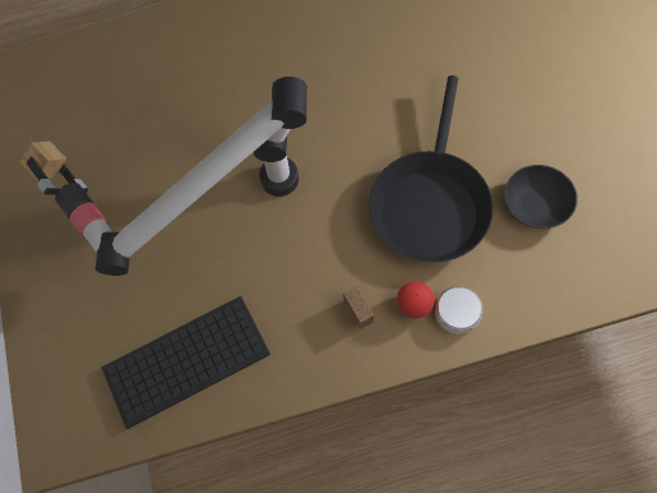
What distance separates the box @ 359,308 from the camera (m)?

1.33

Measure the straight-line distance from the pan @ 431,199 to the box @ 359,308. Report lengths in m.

0.29

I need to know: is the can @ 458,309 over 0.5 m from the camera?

yes

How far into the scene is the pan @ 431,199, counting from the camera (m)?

1.46

